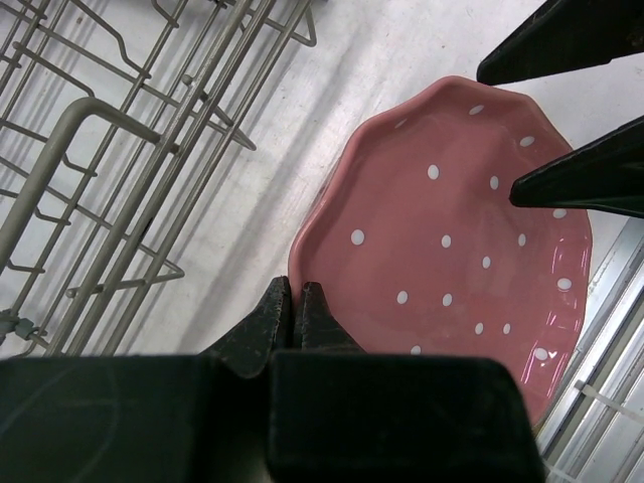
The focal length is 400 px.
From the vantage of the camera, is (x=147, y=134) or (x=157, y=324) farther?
(x=157, y=324)

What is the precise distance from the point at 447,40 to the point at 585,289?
0.698ft

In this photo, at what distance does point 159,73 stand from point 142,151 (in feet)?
0.213

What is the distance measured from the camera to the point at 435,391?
0.032 metres

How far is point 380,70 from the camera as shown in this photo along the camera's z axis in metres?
0.317

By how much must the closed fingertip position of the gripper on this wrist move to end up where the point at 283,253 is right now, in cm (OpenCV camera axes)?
(-2.0, -1.0, 17.5)

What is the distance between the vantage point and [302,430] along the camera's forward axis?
32mm

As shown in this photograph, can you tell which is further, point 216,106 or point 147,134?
point 216,106

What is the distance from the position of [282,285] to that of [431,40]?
272 mm

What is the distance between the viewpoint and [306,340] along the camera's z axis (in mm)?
87

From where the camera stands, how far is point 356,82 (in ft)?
1.046

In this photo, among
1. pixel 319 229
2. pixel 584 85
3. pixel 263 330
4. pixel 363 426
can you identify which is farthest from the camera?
pixel 584 85

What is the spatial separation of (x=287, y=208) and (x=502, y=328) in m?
0.182

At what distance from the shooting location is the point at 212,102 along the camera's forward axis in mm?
191

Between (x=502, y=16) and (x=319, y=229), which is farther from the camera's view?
(x=502, y=16)

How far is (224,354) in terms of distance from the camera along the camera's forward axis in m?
0.078

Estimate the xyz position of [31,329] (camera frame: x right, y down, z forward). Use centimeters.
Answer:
(-22.8, 6.8, 31.5)

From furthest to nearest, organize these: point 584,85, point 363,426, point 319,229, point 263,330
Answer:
point 584,85
point 319,229
point 263,330
point 363,426

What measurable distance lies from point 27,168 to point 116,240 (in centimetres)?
24.2

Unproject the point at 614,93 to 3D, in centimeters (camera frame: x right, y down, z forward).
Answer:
(22.8, -11.6, 29.7)

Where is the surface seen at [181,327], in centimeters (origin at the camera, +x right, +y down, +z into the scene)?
(-11.2, 6.9, 33.3)

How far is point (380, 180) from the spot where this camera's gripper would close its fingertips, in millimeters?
56

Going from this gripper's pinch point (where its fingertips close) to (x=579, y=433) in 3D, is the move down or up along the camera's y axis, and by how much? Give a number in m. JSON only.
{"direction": "down", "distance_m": 0.127}

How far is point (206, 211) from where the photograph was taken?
13.06 inches

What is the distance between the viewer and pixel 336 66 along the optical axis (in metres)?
0.321

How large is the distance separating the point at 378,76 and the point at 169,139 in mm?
205

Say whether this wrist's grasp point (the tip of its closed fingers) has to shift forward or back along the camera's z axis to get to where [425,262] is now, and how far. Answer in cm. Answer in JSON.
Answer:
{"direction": "forward", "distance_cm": 3.3}
